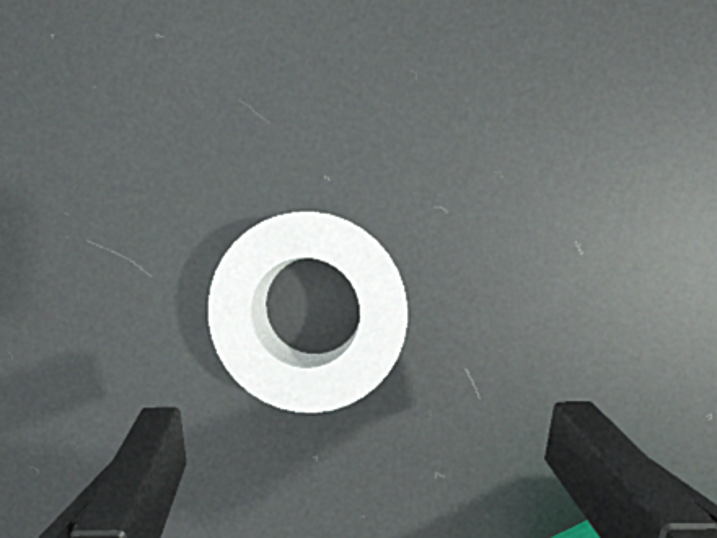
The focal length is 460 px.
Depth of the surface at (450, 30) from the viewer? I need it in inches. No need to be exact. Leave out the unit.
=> 6
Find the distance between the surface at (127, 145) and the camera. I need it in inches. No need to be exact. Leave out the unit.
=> 6
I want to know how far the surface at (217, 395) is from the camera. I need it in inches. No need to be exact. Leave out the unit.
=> 6
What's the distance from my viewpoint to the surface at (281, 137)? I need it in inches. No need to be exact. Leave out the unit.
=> 6
